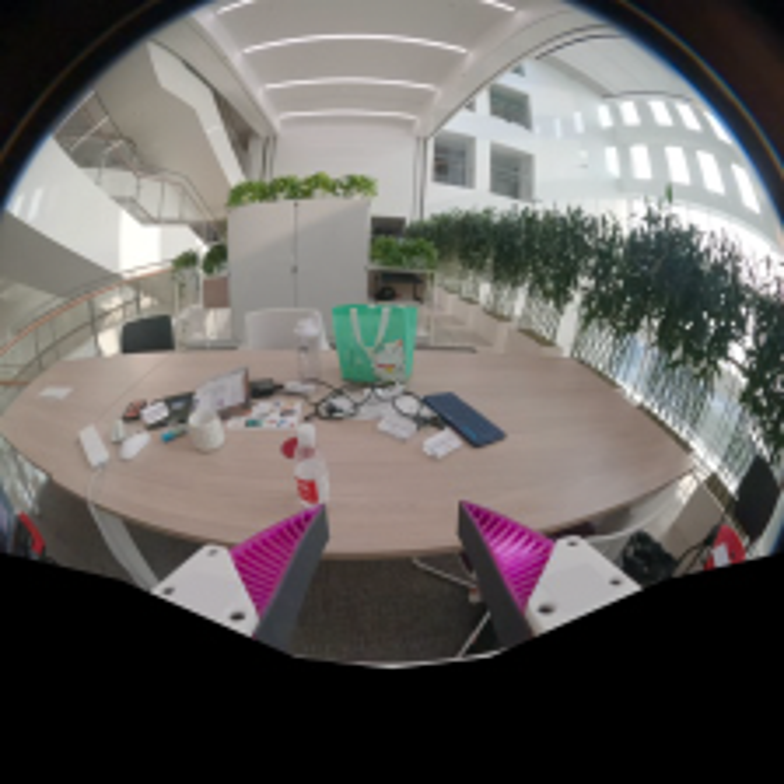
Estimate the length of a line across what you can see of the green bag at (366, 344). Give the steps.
Physical size ≈ 24.9 cm
Edges: (337, 344), (414, 344)
Apparent size = 414 − 337 = 77 px
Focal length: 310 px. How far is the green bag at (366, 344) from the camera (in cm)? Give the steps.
Distance = focal length × physical size / apparent size = 310 × 24.9 / 77 = 100.2 cm
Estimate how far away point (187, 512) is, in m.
0.459
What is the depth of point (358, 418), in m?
0.834
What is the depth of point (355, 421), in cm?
81.8
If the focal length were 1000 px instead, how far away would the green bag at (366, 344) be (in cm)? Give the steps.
Distance = focal length × physical size / apparent size = 1000 × 24.9 / 77 = 323.4 cm
